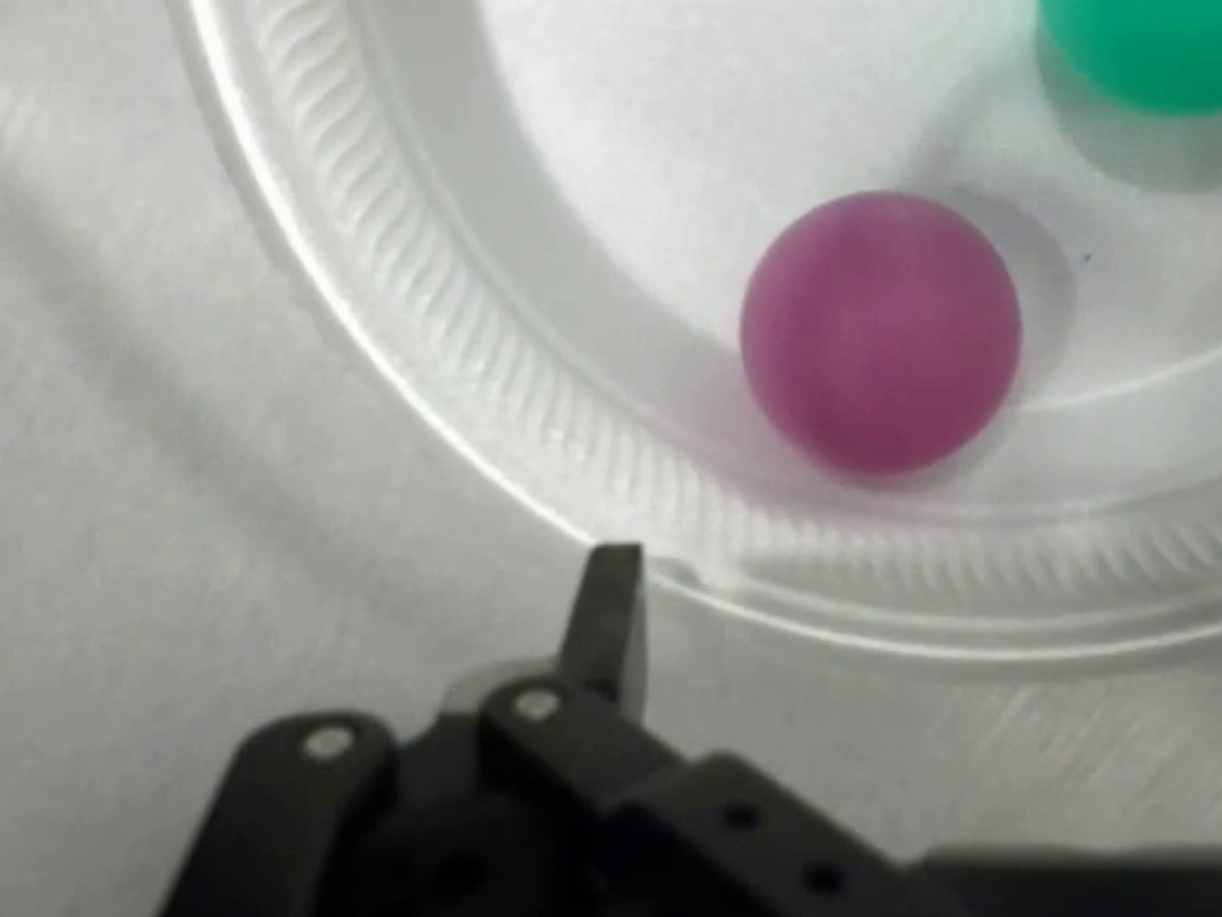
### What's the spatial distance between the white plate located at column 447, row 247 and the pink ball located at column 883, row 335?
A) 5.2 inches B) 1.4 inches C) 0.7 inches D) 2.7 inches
D) 2.7 inches

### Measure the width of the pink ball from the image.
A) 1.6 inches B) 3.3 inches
A) 1.6 inches

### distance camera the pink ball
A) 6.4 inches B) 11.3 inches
A) 6.4 inches

